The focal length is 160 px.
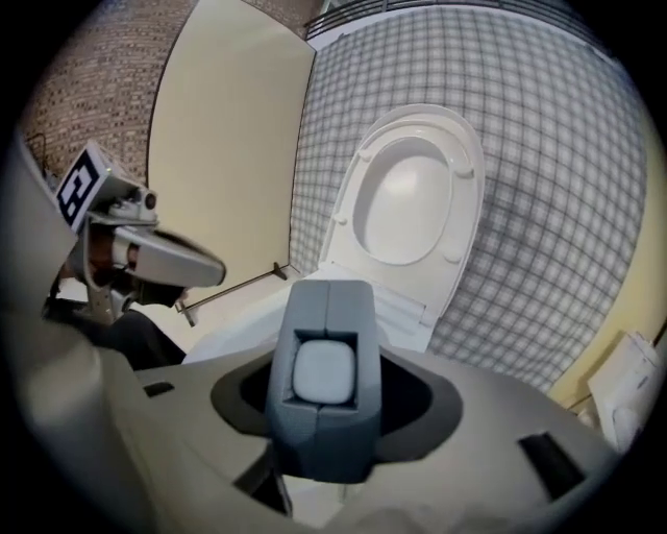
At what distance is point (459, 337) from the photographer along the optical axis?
553mm

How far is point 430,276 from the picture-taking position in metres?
0.331

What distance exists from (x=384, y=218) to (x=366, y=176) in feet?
0.406

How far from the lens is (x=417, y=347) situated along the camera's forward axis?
0.288 m

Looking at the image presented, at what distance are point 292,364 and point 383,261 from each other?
354mm

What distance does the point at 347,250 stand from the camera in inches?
17.97

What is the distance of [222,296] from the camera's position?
886 mm

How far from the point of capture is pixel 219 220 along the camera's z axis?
0.777 meters

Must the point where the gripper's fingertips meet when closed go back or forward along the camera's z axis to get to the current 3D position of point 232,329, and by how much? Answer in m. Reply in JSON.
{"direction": "forward", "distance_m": 0.158}

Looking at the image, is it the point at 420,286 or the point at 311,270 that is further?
the point at 311,270

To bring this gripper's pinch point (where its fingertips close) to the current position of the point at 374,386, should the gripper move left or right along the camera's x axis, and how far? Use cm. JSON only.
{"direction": "right", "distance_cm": 2.3}

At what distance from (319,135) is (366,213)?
0.731m

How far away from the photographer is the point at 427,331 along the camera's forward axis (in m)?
0.327

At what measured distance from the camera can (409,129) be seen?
0.296 m

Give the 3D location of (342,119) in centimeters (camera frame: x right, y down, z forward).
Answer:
(3.7, -75.6, 64.3)

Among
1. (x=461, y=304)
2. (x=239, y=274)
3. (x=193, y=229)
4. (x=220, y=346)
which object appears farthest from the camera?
(x=239, y=274)

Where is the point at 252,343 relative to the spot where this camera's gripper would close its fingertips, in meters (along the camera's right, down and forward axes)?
(-0.172, 0.117, 0.191)

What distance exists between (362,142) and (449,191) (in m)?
0.286

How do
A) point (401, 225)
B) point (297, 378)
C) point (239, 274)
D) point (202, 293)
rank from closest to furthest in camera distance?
1. point (297, 378)
2. point (401, 225)
3. point (202, 293)
4. point (239, 274)

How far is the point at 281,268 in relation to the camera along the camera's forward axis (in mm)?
1282

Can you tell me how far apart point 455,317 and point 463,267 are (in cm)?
41.4

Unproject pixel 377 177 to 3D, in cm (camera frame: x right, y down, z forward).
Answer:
(12.2, -25.0, 40.8)

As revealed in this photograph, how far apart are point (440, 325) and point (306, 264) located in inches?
34.81

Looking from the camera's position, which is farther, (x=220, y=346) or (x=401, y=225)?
(x=401, y=225)

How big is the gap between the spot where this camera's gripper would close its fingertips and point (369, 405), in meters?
0.060

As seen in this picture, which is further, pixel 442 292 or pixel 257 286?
pixel 257 286

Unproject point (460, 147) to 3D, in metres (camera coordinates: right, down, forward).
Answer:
(0.272, -0.257, 0.240)
